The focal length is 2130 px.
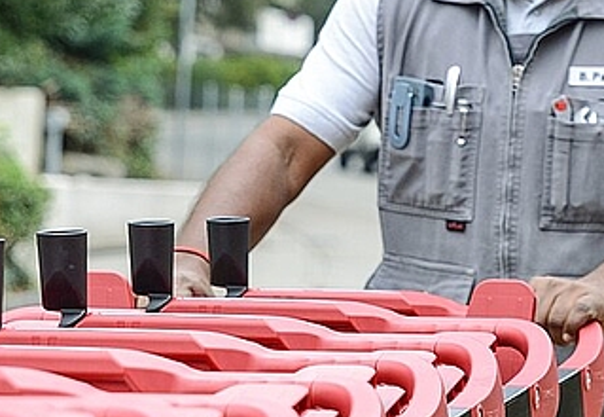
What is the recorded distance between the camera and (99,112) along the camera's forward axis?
22105mm

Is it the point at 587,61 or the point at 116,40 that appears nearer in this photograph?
the point at 587,61

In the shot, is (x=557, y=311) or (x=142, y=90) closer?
(x=557, y=311)

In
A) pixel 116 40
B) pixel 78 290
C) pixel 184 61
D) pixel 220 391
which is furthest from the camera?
pixel 184 61

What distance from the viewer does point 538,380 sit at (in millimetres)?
2781

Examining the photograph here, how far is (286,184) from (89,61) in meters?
19.0

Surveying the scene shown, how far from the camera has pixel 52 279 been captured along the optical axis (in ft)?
8.90

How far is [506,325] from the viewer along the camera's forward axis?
2974mm

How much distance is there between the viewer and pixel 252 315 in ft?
9.66

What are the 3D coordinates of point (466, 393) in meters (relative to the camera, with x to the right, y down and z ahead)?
(0.19, 0.22, 2.52)

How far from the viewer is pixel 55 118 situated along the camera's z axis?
65.3 ft

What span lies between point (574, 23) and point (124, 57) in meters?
19.6

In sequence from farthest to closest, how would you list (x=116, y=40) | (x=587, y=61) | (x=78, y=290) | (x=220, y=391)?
(x=116, y=40), (x=587, y=61), (x=78, y=290), (x=220, y=391)

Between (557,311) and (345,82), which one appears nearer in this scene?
(557,311)

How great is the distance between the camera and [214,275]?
3.20 m

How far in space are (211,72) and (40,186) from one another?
29927mm

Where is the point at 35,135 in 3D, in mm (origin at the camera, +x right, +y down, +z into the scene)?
(-2527, -689, 20118)

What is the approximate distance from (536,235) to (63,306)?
50.5 inches

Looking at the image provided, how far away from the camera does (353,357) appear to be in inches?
100

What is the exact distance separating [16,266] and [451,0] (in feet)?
30.8

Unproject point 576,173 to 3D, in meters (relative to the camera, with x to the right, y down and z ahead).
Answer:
(0.48, -0.06, 3.76)

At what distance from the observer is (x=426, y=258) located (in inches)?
153

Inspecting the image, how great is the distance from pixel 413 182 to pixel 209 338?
55.8 inches
